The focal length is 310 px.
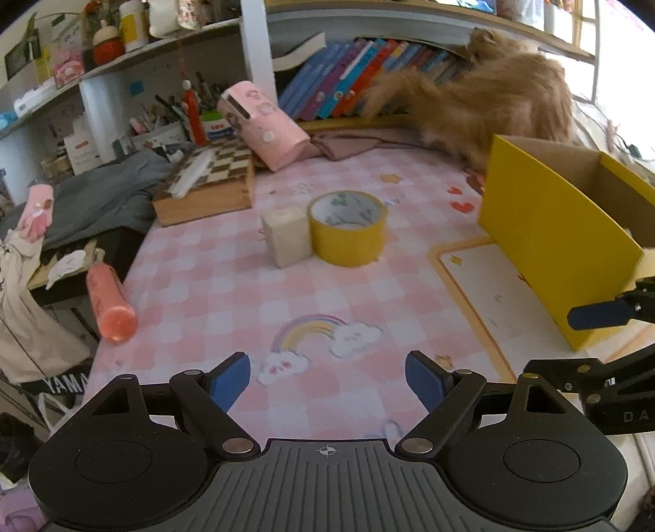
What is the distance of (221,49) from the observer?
1.919ft

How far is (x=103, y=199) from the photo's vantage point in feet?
1.26

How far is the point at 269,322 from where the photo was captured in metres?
0.26

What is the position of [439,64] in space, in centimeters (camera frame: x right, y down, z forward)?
(25.7, -50.6, 54.7)

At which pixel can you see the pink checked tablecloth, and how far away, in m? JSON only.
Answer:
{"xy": [229, 287], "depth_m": 0.298}

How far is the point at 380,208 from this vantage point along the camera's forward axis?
0.31 meters

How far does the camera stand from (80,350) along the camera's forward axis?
0.43 metres

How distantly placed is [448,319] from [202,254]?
0.28 m

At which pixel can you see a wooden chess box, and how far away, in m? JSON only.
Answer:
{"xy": [209, 184], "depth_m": 0.383}

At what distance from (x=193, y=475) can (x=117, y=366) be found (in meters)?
0.26

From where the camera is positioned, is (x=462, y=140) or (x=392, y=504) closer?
(x=392, y=504)

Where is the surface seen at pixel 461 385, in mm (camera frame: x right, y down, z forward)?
(41, 33, 86)

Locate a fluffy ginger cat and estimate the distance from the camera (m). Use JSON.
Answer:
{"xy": [491, 107], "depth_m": 0.379}

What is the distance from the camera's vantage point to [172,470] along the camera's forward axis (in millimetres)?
48

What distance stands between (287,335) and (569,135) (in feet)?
1.84

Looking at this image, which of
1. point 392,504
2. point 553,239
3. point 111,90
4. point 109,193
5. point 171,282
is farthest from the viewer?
point 111,90

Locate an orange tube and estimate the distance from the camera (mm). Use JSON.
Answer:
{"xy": [111, 303], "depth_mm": 236}

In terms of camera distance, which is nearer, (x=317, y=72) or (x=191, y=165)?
(x=191, y=165)

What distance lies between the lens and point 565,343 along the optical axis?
0.21 m

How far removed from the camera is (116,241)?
361 millimetres

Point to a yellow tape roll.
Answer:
(347, 227)

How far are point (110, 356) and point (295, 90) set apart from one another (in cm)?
60.2

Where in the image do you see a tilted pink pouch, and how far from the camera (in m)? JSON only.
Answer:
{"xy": [262, 123], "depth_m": 0.433}
